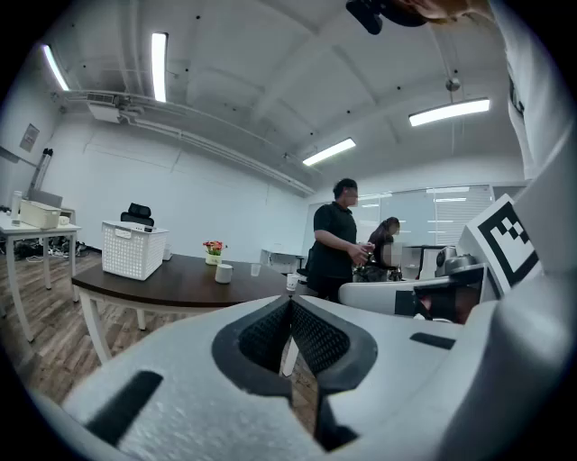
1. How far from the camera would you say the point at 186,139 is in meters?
2.07m
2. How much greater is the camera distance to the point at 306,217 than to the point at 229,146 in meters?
1.37m
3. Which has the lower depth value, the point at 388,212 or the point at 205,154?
the point at 388,212
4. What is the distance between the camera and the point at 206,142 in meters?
2.24m
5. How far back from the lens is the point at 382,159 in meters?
2.49m
